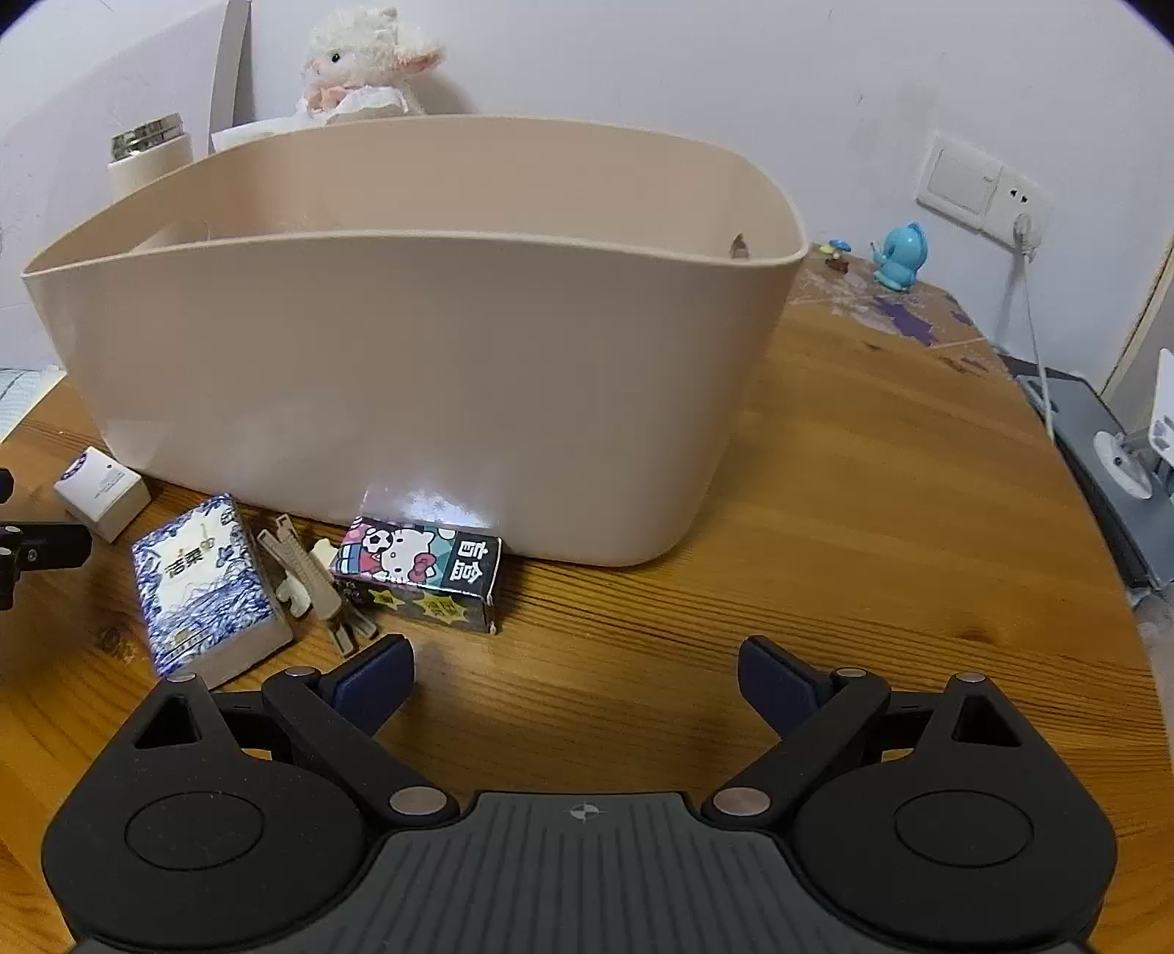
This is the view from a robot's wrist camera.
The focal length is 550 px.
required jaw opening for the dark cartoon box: 30 millimetres
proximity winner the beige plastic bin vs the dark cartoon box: the beige plastic bin
